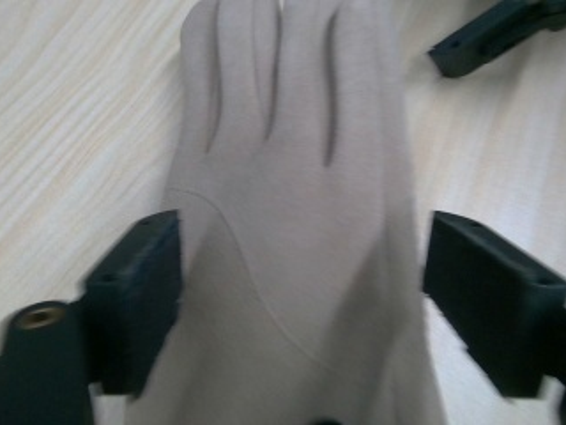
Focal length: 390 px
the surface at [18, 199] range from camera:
15.2 cm
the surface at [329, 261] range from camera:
13.2 cm
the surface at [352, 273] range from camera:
13.0 cm
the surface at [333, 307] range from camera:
12.4 cm
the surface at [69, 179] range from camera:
15.7 cm
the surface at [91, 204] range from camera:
15.3 cm
